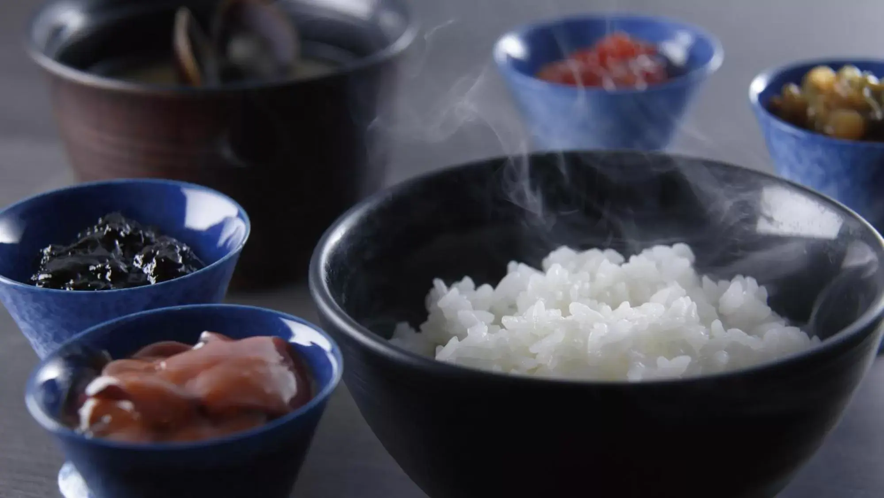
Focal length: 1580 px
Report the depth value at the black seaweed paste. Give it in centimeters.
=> 35.8 centimeters
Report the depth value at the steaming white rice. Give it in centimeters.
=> 33.7 centimeters
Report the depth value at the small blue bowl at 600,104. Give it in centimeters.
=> 45.4 centimeters
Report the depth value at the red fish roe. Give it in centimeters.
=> 47.3 centimeters
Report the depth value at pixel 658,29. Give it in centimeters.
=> 51.0 centimeters
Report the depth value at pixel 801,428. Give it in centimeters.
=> 30.0 centimeters
